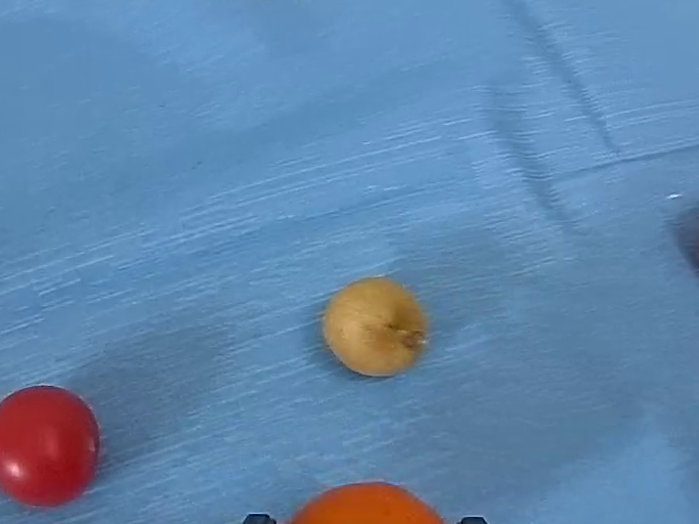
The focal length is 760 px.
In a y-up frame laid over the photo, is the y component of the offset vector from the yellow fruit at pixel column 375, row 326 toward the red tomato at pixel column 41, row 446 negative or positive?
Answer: negative
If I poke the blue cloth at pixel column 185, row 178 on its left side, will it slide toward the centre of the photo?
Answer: yes
